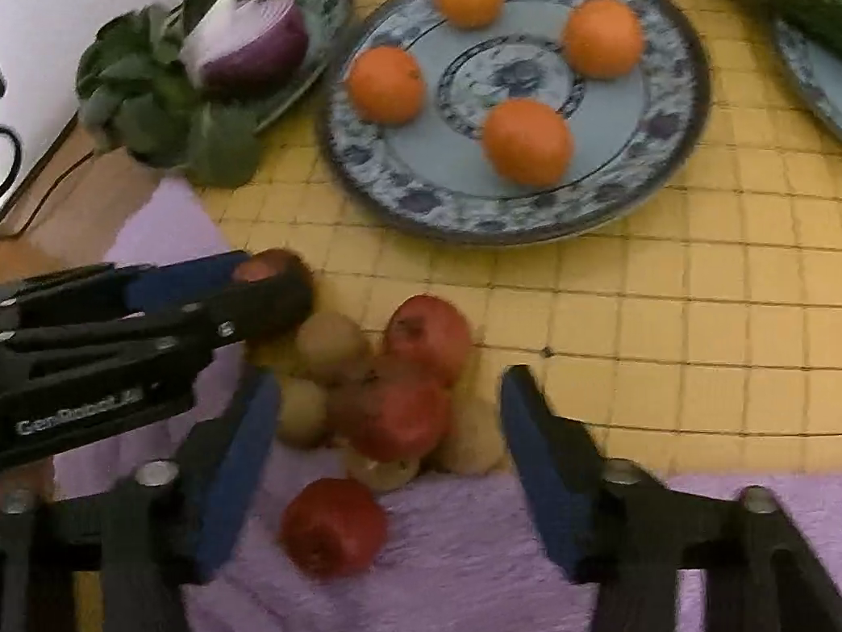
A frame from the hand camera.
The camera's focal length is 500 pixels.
If your backpack had only a little room left, which would be easier to squeeze in: the big plate at [428, 177] or the orange at [527, 141]?
=> the orange
Along a one-metre shelf, which could you line up fewer of, end to end: the big plate at [428, 177] or the orange at [527, 141]?
=> the big plate
